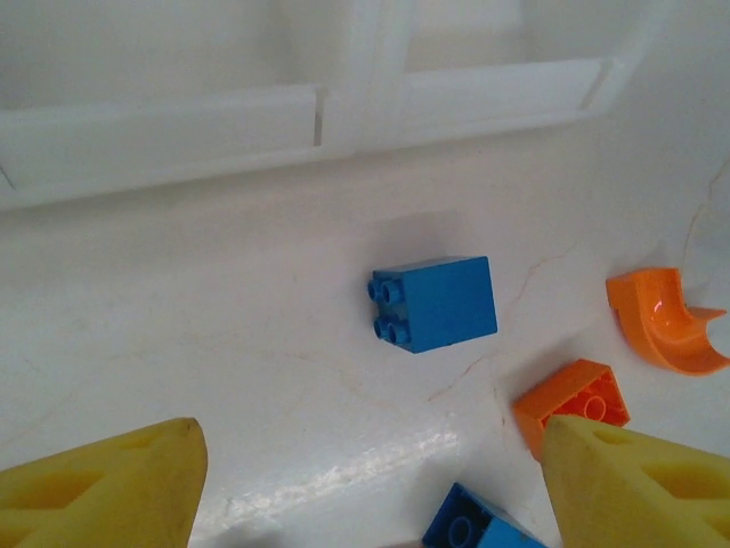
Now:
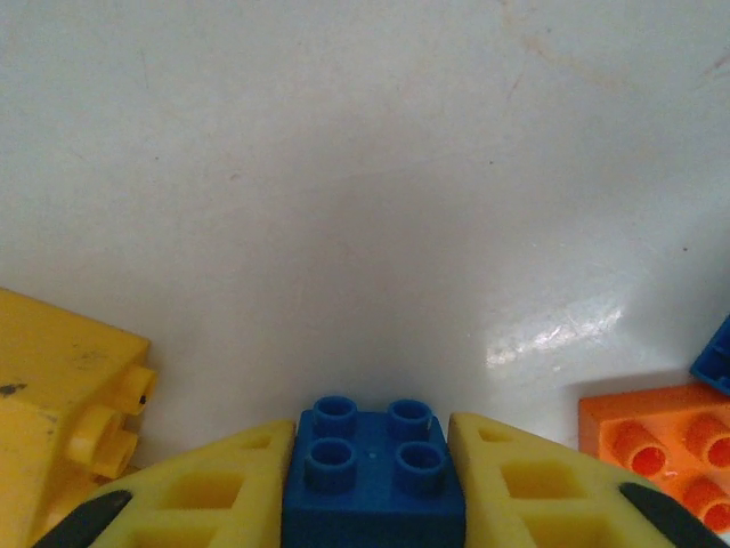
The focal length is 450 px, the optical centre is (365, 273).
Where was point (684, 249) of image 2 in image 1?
[417, 480]
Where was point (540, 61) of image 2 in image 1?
[355, 396]
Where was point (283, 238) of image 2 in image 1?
[222, 479]
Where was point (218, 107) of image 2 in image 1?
[198, 413]
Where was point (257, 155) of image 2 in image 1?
[215, 437]
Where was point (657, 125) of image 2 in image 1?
[405, 424]
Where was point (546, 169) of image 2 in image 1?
[355, 444]
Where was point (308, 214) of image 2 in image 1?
[237, 466]
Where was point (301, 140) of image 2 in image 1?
[239, 430]
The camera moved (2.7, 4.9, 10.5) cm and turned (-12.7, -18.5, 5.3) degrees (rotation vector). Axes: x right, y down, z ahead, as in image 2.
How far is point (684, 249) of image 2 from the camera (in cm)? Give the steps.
Same point in image 1: (417, 480)
Lens distortion: small
Corrected for the turn = (417, 480) rotated by (12.7, 18.5, -5.3) degrees = (581, 370)
Shift in y = 370 − 249 = 121 px
Pixels from centre = 370 − 273 = 97 px
Depth = (focal length × move down − pixels from centre × move ahead) / shift = (450 × 4.9 − 97 × 10.5) / 121 = (2205 − 1018.5) / 121 = 1186.5 / 121 = 9.8 cm
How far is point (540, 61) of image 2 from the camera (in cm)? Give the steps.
Same point in image 1: (355, 396)
Lens distortion: small
Corrected for the turn = (355, 396) rotated by (12.7, 18.5, -5.3) degrees = (510, 290)
Shift in y = 290 − 61 = 229 px
Pixels from centre = 290 − 273 = 17 px
Depth = (focal length × move down − pixels from centre × move ahead) / shift = (450 × 4.9 − 17 × 10.5) / 229 = (2205 − 178.5) / 229 = 2026.5 / 229 = 8.8 cm
